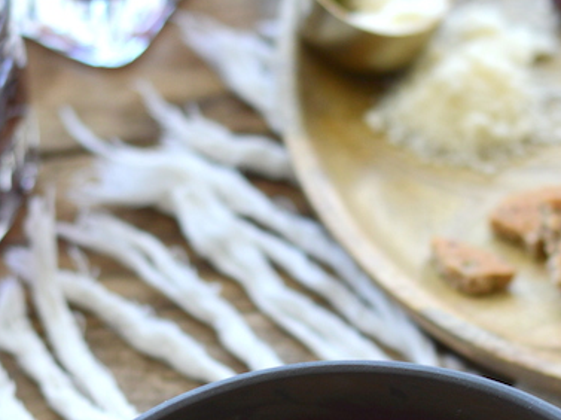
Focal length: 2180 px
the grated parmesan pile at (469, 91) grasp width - 5.0 centimeters.
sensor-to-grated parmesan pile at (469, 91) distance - 57.9 centimeters.
